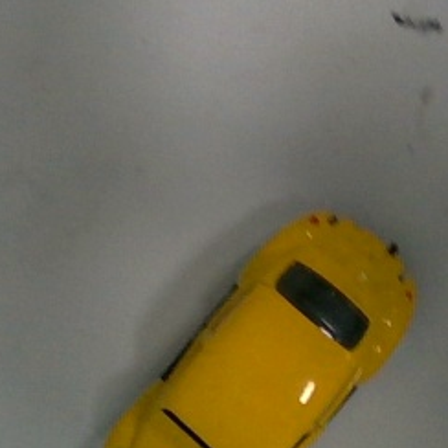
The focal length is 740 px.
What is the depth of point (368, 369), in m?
0.189
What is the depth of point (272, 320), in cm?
18.3
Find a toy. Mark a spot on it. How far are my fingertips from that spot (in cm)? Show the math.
Where the fingertips would meet: pixel (256, 326), depth ≈ 10.2 cm
Toy: pixel (265, 384), depth ≈ 18.0 cm
Ahead = object depth - fingertip depth = 18.0 - 10.2 = 7.8 cm
Right of the fingertips ≈ 0.9 cm
Down from the fingertips ≈ 3.1 cm
Total distance = sqrt(ahead^2 + right^2 + down^2) = sqrt(7.8^2 + 0.9^2 + 3.1^2) = 8.4 cm
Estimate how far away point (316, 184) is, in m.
0.218
